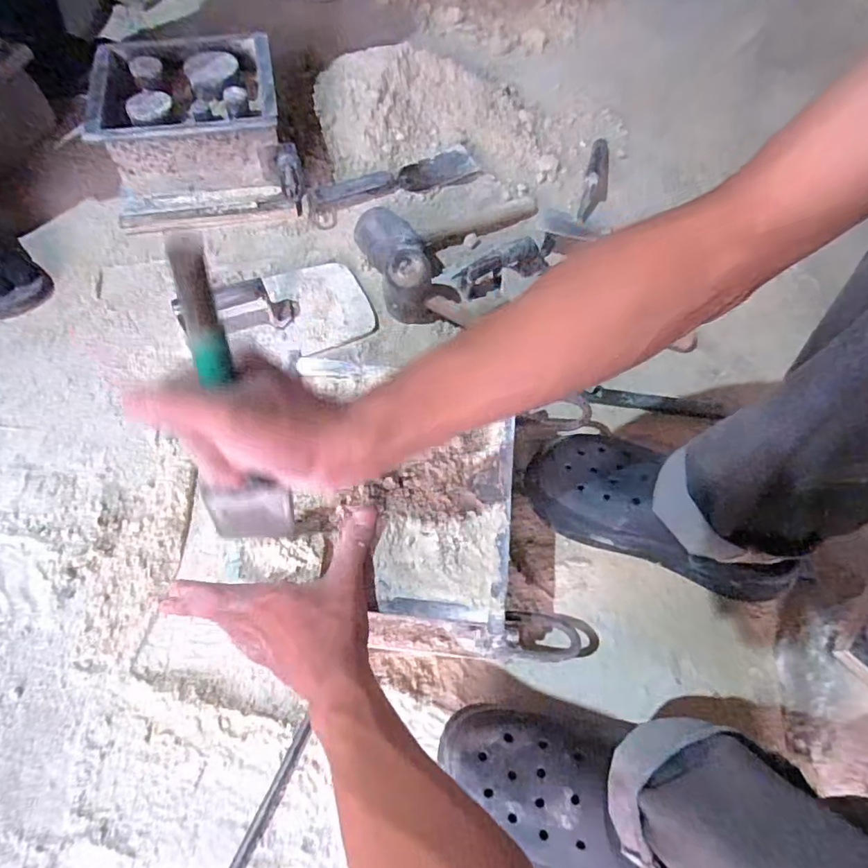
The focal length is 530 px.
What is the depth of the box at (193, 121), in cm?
76.8
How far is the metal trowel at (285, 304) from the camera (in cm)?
66.6
